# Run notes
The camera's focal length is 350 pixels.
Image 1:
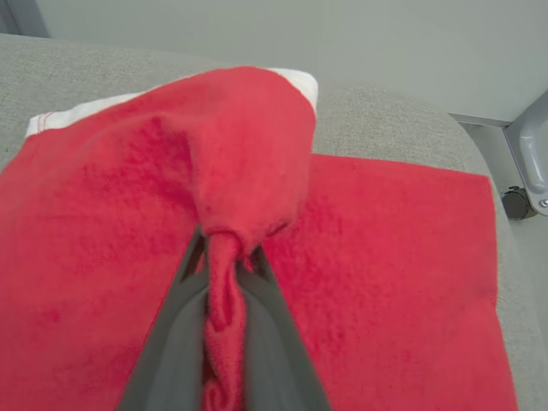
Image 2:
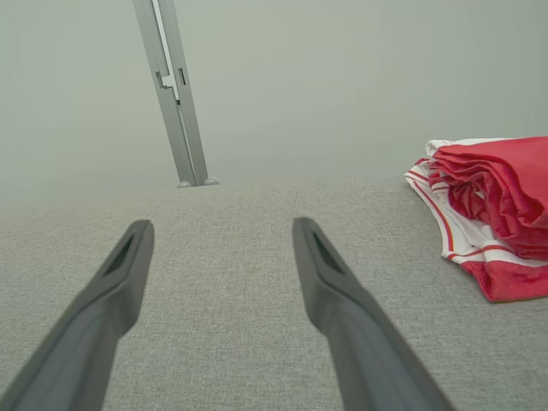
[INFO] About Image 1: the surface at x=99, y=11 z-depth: 52.7 cm.
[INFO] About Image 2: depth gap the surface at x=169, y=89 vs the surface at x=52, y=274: 41.3 cm.
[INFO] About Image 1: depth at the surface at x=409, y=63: 65.0 cm.
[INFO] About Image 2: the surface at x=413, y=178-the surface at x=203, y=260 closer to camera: The surface at x=203, y=260.
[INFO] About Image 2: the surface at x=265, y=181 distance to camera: 49.8 cm.
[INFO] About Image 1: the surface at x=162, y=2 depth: 52.4 cm.
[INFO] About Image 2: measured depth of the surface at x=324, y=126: 79.7 cm.
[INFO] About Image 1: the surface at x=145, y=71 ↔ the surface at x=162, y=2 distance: 33.1 cm.
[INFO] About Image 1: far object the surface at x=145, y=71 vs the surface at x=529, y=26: The surface at x=529, y=26.
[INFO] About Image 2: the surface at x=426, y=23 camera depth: 70.4 cm.
